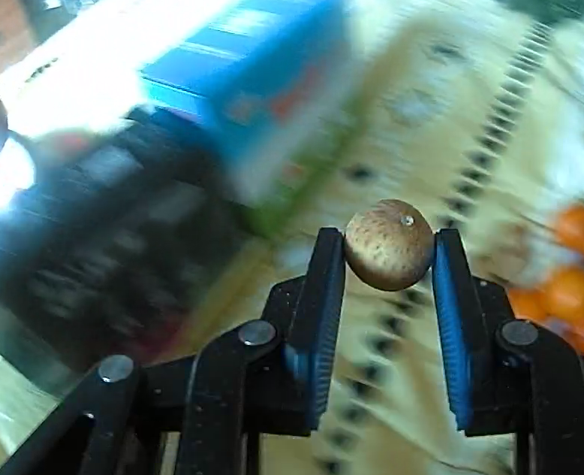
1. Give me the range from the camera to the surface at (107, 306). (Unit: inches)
10.6 in from the camera.
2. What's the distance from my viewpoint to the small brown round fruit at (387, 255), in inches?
I'd say 4.5 in.
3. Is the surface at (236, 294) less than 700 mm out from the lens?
yes
